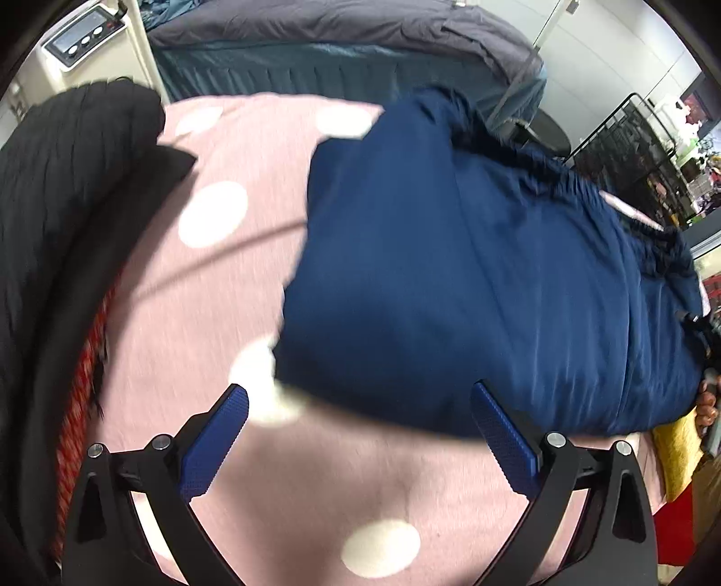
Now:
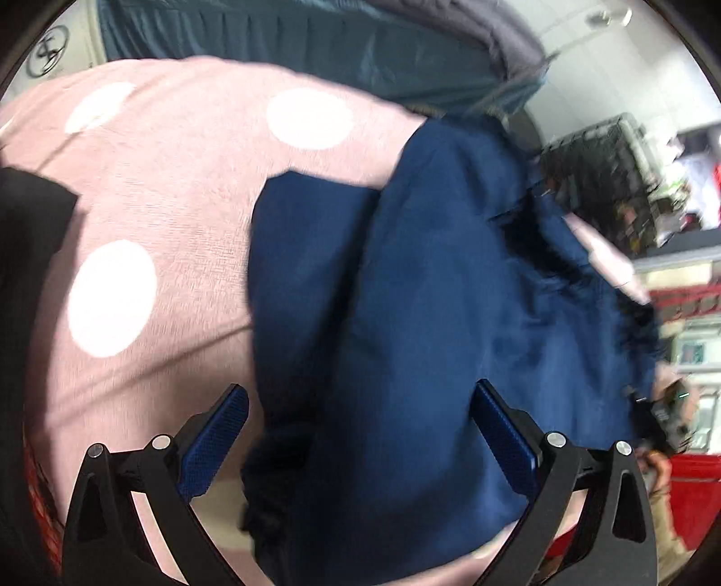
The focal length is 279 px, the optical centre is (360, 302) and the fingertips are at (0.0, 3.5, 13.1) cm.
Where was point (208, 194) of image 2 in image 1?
[281, 157]
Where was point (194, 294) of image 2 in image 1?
[271, 206]
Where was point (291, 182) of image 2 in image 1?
[330, 144]
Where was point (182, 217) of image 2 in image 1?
[264, 169]
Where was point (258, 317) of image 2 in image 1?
[309, 219]
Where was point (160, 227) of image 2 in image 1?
[250, 174]
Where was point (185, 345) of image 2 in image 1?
[263, 233]
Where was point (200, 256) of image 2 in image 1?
[276, 187]
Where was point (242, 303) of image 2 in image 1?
[303, 209]
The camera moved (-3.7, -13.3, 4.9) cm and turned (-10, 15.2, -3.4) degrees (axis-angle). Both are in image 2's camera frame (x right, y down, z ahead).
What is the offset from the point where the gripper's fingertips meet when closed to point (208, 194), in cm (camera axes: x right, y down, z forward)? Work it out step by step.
In image 1: (281, 157)
Lens distortion: too large to triangulate
Estimated depth ≈ 15.4 cm
Right of the camera ≈ -10.0 cm
Down from the camera ≈ -7.1 cm
Offset = (right, down, depth) - fingertips = (-10.0, -7.1, 15.4) - (0.0, 3.5, 13.1) = (-10.0, -10.6, 2.3) cm
Between the fingers? no
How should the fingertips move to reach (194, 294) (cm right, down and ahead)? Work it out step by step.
In image 1: (271, 206)
Lens distortion: too large to triangulate
Estimated depth ≈ 14.7 cm
Right of the camera ≈ -10.1 cm
Down from the camera ≈ -0.5 cm
Offset = (right, down, depth) - fingertips = (-10.1, -0.5, 14.7) - (0.0, 3.5, 13.1) = (-10.1, -4.0, 1.6) cm
Between the fingers? no
